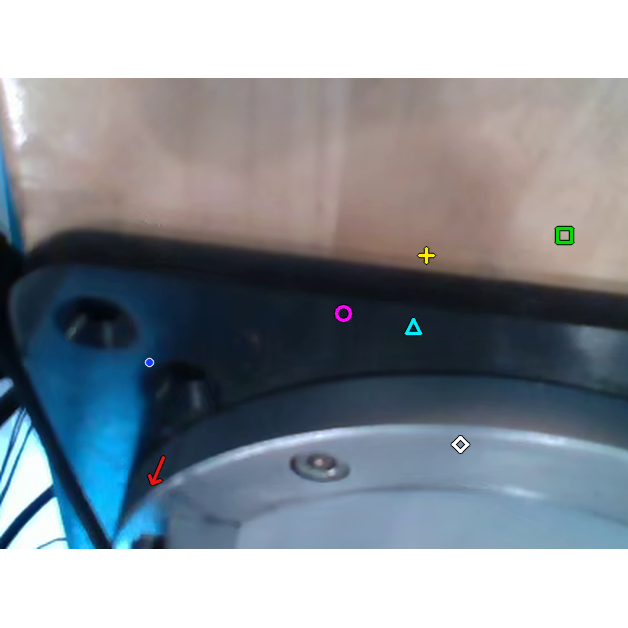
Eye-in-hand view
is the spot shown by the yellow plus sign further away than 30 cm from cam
no
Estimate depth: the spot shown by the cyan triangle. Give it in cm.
13.1
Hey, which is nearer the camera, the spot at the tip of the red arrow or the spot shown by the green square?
spot shown by the green square
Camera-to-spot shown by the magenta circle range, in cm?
13.0
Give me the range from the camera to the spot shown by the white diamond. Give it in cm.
13.5
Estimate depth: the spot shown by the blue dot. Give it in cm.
14.3
